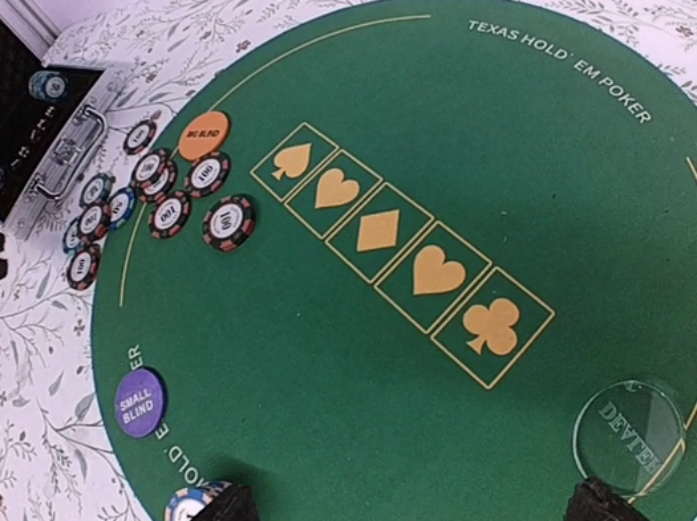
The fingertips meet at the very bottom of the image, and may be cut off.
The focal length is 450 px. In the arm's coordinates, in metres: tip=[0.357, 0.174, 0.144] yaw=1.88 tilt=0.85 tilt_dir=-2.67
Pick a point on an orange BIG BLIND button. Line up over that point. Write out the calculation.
Orange BIG BLIND button: pixel (202, 137)
Spot straight below the gripper: (459, 476)
Gap right in the image: about -0.192 m
Gap up in the image: about 0.248 m
Image right, in the arm's axes = (cos(yaw), sin(yaw)) = (cos(1.88), sin(1.88)) = (-0.304, 0.953)
Image up, in the arm's axes = (-sin(yaw), cos(yaw)) = (-0.953, -0.304)
Move = gap right * image right + gap up * image up = -0.192 * (-0.304, 0.953) + 0.248 * (-0.953, -0.304) = (-0.178, -0.258) m
Target = tip + move = (0.357, 0.174) + (-0.178, -0.258) = (0.179, -0.084) m
Distance to move = sqrt((-0.178)^2 + (-0.258)^2) = 0.313 m
Lined up to begin with (within 0.02 m)? 0.313 >= 0.02, so no
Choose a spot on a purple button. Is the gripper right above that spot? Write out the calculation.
Purple button: pixel (141, 399)
Spot straight below the gripper: (459, 476)
Gap right in the image: about -0.206 m
Gap up in the image: about 0.039 m
Image right, in the arm's axes = (cos(yaw), sin(yaw)) = (cos(1.88), sin(1.88)) = (-0.304, 0.953)
Image up, in the arm's axes = (-sin(yaw), cos(yaw)) = (-0.953, -0.304)
Move = gap right * image right + gap up * image up = -0.206 * (-0.304, 0.953) + 0.039 * (-0.953, -0.304) = (0.025, -0.208) m
Target = tip + move = (0.357, 0.174) + (0.025, -0.208) = (0.382, -0.034) m
Distance to move = sqrt(0.025^2 + (-0.208)^2) = 0.209 m
Lined up (within 0.02 m)? 0.209 >= 0.02, so no
